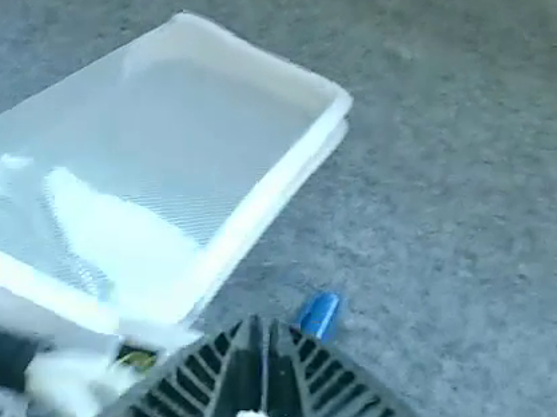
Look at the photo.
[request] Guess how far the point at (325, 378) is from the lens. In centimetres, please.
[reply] about 10.7 centimetres
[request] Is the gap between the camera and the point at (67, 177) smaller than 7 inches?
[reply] no
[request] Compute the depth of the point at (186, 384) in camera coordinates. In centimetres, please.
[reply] about 10.5 centimetres
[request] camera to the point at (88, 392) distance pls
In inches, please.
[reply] about 8.4 inches
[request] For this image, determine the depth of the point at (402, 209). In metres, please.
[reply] about 0.315 metres
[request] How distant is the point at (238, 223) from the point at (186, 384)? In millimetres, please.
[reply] about 181 millimetres
